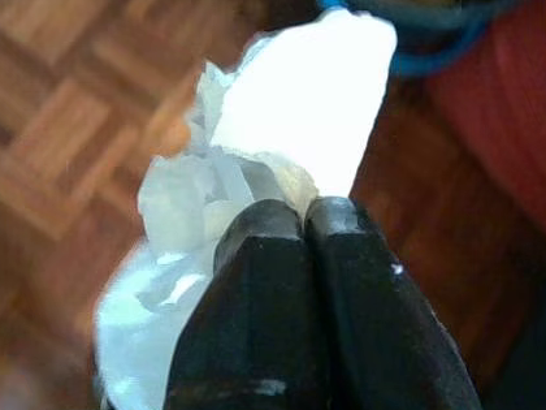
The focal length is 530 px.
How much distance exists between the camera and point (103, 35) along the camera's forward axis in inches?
26.73

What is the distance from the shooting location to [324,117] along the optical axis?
126 mm

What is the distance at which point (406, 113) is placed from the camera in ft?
2.480

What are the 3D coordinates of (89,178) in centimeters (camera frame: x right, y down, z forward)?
(-23.4, -3.3, 66.5)

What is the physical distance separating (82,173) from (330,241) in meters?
0.647

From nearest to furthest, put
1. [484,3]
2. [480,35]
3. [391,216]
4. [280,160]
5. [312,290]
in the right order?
[312,290]
[280,160]
[484,3]
[480,35]
[391,216]

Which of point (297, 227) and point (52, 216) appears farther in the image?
point (52, 216)

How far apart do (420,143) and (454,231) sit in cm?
14.0

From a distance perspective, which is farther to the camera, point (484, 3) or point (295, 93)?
point (484, 3)

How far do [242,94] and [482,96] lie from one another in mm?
624

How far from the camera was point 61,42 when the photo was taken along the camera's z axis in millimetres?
672

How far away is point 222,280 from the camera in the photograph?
6.4 cm

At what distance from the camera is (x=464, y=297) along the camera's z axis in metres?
0.780

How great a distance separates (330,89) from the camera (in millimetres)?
131

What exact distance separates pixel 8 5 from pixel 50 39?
0.226 ft

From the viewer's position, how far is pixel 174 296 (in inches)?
4.18

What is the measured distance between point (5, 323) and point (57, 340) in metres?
0.065

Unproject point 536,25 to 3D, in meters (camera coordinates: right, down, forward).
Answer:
(0.270, -0.184, 0.524)

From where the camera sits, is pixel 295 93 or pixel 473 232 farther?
pixel 473 232

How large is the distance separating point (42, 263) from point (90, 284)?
6.4 centimetres

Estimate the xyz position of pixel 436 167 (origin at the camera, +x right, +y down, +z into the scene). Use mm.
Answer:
(241, -55, 767)

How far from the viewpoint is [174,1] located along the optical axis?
0.692 m

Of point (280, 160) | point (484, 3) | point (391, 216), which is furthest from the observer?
point (391, 216)
